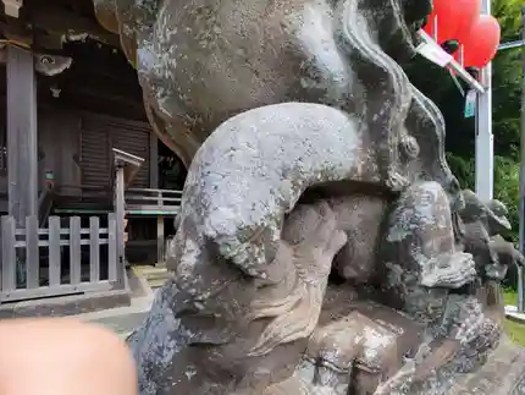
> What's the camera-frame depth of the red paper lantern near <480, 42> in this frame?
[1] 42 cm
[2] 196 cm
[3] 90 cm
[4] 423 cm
[4] 423 cm
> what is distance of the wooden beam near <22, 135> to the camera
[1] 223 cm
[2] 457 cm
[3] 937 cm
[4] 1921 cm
[2] 457 cm
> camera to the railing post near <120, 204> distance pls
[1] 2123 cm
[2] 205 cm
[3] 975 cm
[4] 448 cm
[4] 448 cm
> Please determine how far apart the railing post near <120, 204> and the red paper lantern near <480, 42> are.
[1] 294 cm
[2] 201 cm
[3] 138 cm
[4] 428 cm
[1] 294 cm
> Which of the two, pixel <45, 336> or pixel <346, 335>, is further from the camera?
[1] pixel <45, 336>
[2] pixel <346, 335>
[2] pixel <346, 335>
